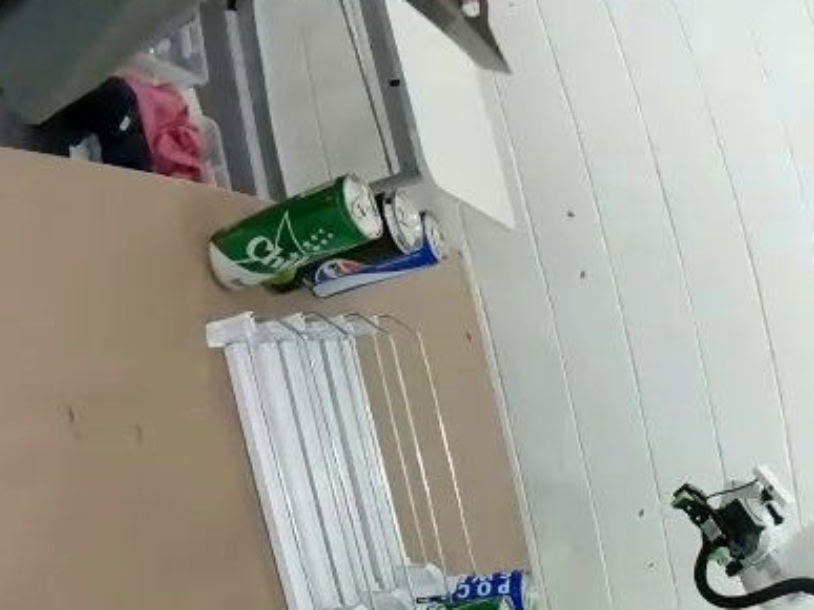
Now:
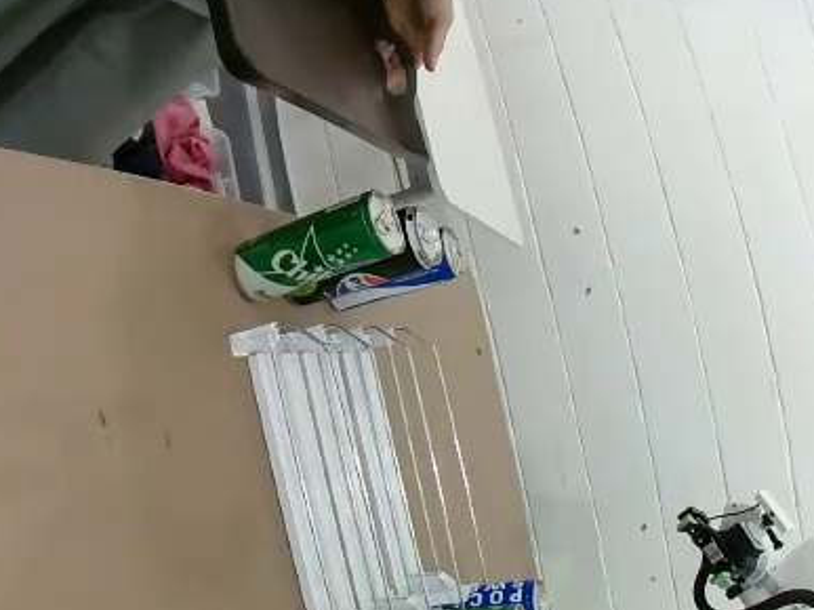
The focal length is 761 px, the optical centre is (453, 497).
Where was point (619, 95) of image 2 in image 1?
[612, 78]
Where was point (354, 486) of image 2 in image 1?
[336, 477]
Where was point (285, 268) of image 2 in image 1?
[259, 255]
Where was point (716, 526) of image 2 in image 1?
[714, 504]
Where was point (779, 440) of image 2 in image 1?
[776, 425]
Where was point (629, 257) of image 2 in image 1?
[624, 241]
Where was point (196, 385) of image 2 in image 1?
[170, 378]
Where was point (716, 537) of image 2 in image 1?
[714, 514]
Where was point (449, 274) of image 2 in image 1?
[431, 259]
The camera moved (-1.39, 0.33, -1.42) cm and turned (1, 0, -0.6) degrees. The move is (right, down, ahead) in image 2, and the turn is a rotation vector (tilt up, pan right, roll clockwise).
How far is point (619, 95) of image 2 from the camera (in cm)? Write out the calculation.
Match in image 1: (612, 78)
Lens distortion: too large to triangulate
Depth ~ 194.6 cm
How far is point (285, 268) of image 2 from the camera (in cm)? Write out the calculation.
Match in image 1: (259, 255)
Lens distortion: too large to triangulate
Depth ~ 55.2 cm
